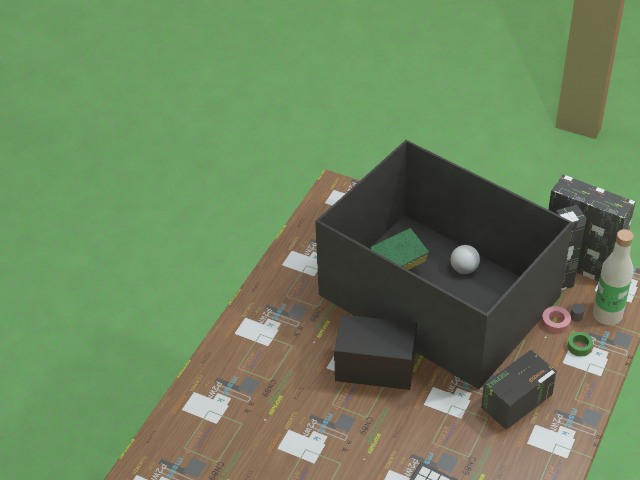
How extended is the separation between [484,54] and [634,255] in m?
1.10

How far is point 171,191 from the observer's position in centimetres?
399.3

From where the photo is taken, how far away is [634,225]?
381.7 centimetres

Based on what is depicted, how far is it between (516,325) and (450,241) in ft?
1.07

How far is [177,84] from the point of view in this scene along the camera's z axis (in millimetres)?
4388

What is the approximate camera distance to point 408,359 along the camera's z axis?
2235 millimetres

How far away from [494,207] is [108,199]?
1.89 metres

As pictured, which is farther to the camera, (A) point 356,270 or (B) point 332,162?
(B) point 332,162

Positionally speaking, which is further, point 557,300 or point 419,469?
point 557,300

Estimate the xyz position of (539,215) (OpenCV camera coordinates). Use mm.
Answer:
(433, -48, 2341)

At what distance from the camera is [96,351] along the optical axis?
3526 millimetres

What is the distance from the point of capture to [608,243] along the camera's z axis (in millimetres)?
2394

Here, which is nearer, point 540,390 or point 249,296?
point 540,390

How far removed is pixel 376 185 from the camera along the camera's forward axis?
2453mm

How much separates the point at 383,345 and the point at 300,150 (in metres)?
1.93

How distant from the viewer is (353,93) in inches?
170.10

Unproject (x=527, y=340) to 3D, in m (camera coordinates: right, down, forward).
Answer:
(0.416, 0.201, 2.379)
